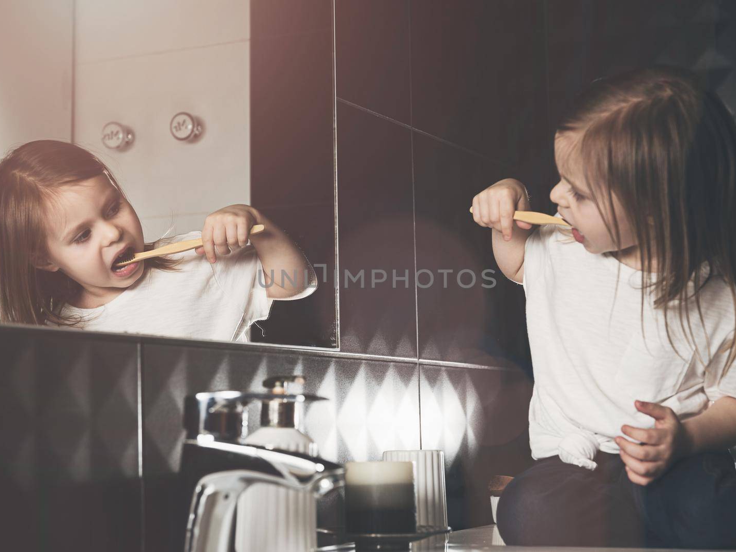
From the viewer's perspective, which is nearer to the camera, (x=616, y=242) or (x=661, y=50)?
(x=616, y=242)

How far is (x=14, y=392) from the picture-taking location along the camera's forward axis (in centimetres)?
64

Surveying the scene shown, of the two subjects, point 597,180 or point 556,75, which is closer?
point 597,180

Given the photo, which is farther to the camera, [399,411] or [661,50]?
[661,50]

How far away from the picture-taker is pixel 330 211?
1057mm

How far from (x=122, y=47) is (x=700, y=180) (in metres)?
0.72

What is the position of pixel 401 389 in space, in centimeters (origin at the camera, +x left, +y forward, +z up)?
(-5, 120, -16)

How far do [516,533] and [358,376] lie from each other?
0.92 feet

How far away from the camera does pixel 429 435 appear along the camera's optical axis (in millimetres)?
1262

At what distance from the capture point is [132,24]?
773 millimetres

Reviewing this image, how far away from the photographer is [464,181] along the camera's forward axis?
1389 mm

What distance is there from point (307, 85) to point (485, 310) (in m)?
0.56

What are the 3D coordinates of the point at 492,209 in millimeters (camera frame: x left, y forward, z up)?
(-169, 1149, 90)

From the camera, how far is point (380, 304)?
116cm

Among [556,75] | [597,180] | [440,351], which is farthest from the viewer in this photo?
[556,75]

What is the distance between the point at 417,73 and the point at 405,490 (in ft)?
2.22

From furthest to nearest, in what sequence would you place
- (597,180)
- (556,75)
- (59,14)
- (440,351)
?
(556,75)
(440,351)
(597,180)
(59,14)

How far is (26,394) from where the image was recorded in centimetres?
65

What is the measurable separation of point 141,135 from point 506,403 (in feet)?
2.97

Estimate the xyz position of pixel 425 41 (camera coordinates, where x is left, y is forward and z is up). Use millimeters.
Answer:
(-89, 1321, 363)

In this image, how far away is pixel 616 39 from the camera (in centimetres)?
156

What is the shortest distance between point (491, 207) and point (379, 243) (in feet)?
0.52

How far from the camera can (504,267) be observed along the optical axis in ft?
4.16
